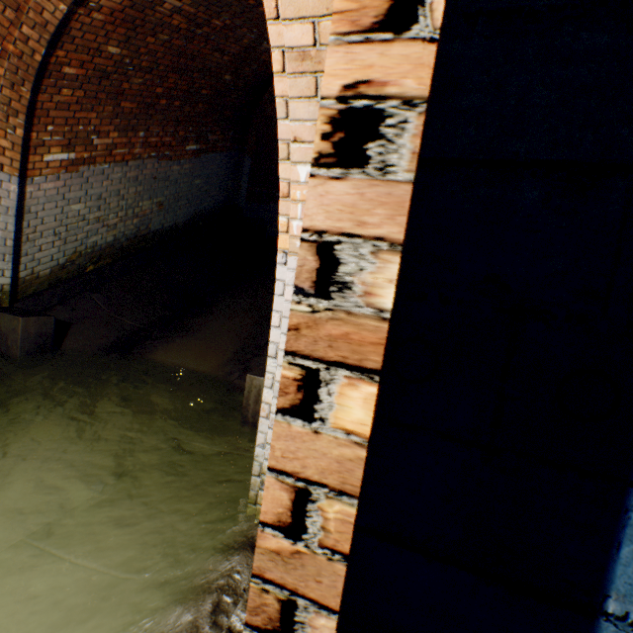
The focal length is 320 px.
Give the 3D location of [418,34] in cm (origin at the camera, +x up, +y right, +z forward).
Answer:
(44, 16, 50)

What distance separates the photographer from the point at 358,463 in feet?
1.82

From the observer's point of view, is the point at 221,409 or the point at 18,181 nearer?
the point at 221,409

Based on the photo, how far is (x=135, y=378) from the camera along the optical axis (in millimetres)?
3803

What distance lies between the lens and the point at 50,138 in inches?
164

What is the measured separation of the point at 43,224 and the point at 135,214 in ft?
5.03

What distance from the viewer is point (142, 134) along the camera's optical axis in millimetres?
5410

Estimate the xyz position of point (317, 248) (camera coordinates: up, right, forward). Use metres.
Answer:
(0.12, 0.00, 0.56)

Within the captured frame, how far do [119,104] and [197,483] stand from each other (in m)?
5.59

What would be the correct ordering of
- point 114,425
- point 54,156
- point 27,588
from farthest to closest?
point 54,156 > point 114,425 > point 27,588

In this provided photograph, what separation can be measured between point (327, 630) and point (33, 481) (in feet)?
9.10

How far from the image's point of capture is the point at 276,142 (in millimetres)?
12008

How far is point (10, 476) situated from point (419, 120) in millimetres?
3359

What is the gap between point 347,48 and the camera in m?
0.53

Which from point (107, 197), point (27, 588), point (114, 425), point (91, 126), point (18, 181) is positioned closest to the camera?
point (27, 588)

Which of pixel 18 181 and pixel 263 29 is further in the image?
pixel 263 29

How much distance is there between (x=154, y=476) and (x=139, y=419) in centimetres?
110

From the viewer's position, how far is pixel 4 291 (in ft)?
12.6

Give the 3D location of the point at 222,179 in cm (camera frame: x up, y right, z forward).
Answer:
(334, -230, 771)

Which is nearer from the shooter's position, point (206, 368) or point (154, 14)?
point (206, 368)

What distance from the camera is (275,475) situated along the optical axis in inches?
23.7

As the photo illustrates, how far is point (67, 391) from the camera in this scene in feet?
11.5

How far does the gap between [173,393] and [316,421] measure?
3494mm
